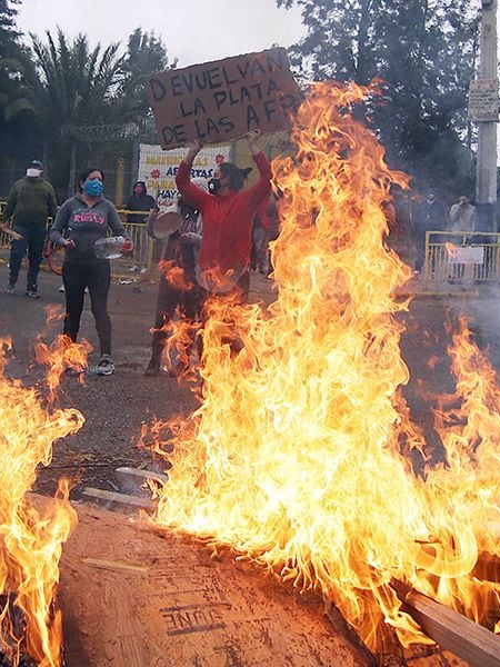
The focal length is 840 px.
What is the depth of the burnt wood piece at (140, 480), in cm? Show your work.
Edges: (114, 471), (166, 481)
Actual size ≈ 28.4 cm
Apparent size = √((166 − 114)² + (481 − 471)²) = 53 px
Depth = focal length × actual size ÷ apparent size = 840 × 28.4 ÷ 53 = 450.1 cm
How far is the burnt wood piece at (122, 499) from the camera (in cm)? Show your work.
Edges: (81, 494), (154, 507)
Actual size ≈ 33.7 cm
Apparent size = √((154 − 81)² + (507 − 494)²) = 74 px
Depth = focal length × actual size ÷ apparent size = 840 × 33.7 ÷ 74 = 382.5 cm
